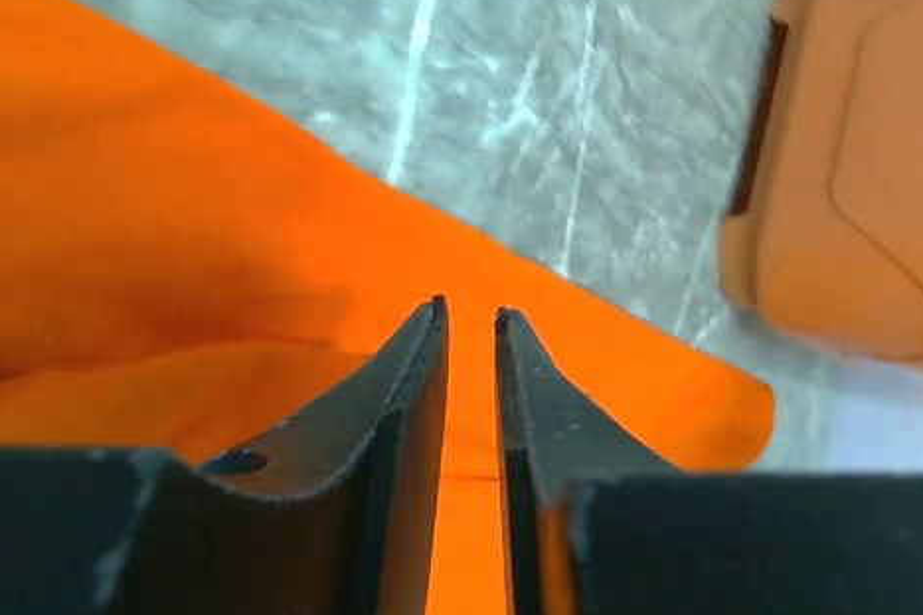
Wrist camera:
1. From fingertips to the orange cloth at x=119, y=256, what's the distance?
Around 8.9 centimeters, I'd say.
